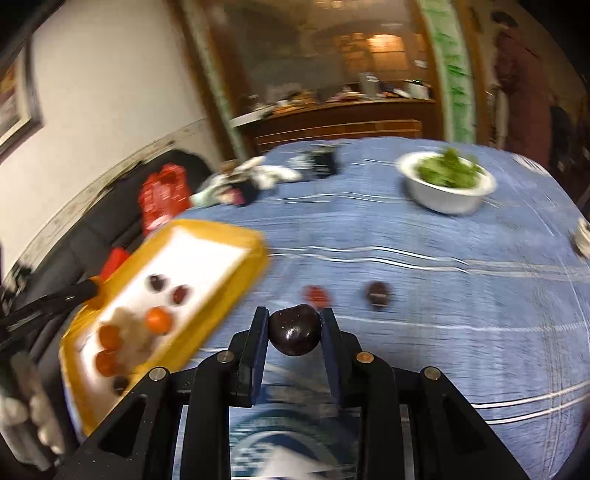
Input: Give me the range from the camera to the spot at pixel (159, 141). Give it in meters.
Output: 1.268 m
Input: What's the camera depth reading for the spot at pixel (296, 139)? Give it in meters.
Output: 1.167 m
Input: What's the distance between the spot at pixel (281, 122) and the spot at pixel (128, 237)? Give it in meters.
Output: 1.050 m
